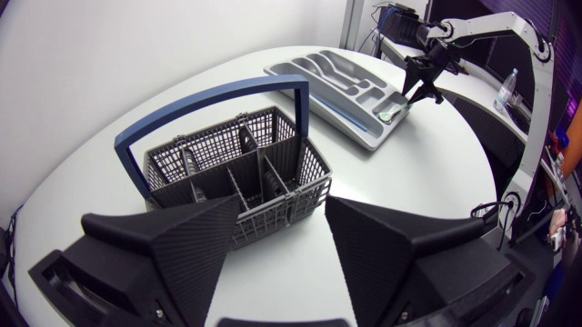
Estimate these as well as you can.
- d(the spot at (326,10), the spot at (312,302)) (inches): 47.1
- the spot at (331,244) distance to camera (inches): 11.5
- distance camera to the spot at (228,24) (inches): 24.4
